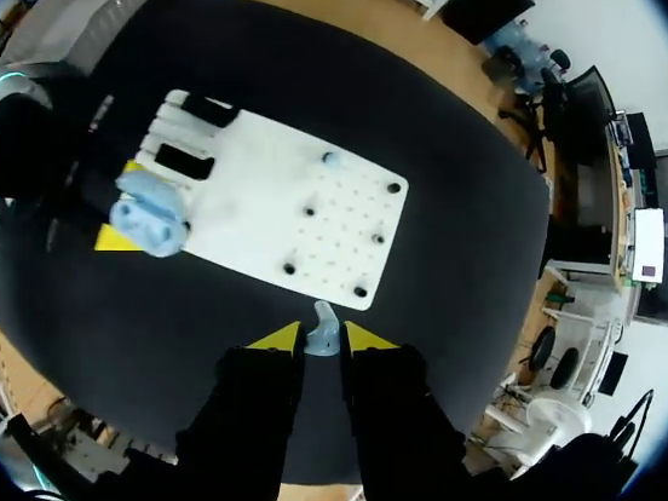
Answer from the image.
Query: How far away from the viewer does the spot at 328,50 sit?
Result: roughly 255mm
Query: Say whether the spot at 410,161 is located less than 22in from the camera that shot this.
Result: yes
